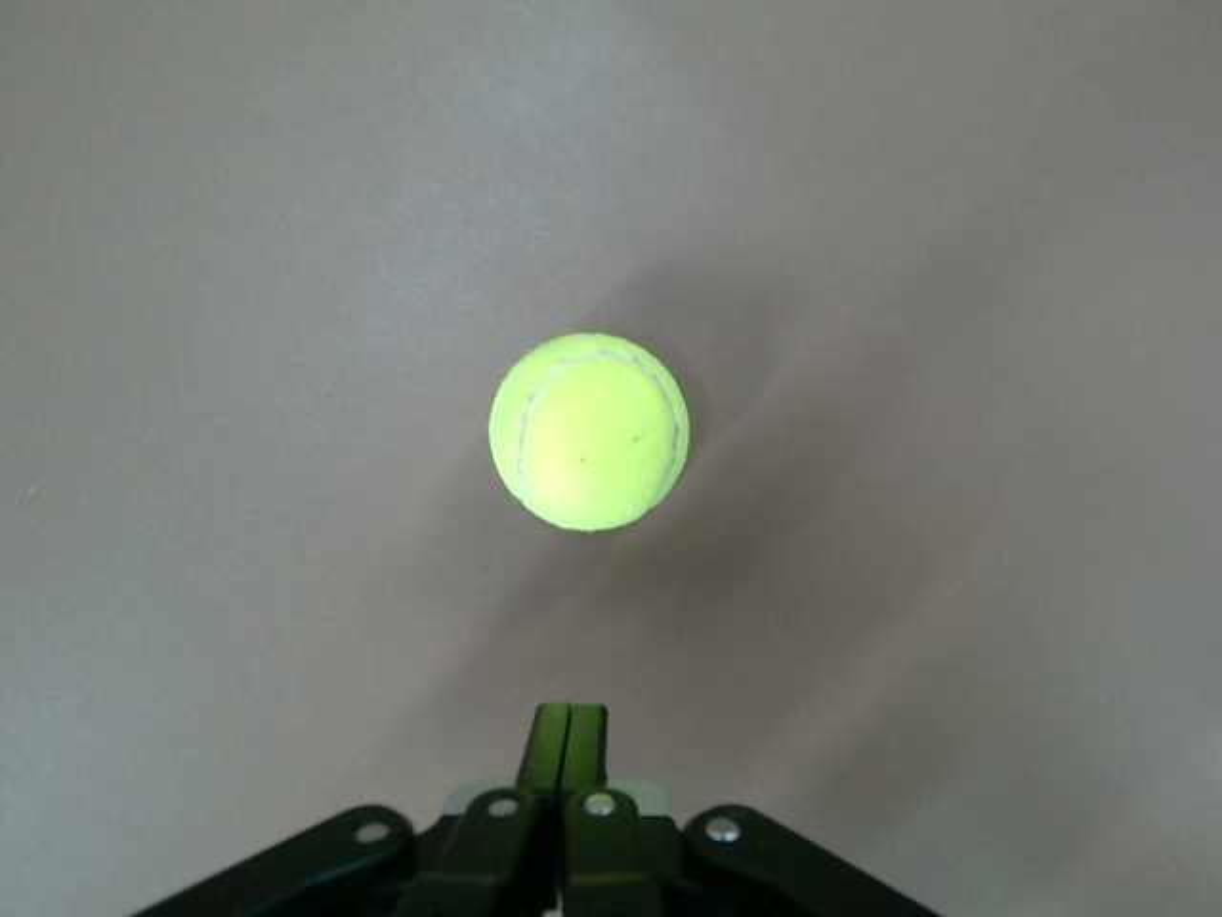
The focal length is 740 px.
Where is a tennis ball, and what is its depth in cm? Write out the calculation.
Position in the image: (587, 421)
Endpoints: (489, 431), (688, 431)
Apparent span = 688 - 489 = 199 px
True span ≈ 6.4 cm
Depth = focal length · true span / apparent span = 740 · 6.4 / 199 = 23.8 cm
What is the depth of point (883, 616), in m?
0.295
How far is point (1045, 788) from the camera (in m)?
0.312
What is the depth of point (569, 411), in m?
0.222
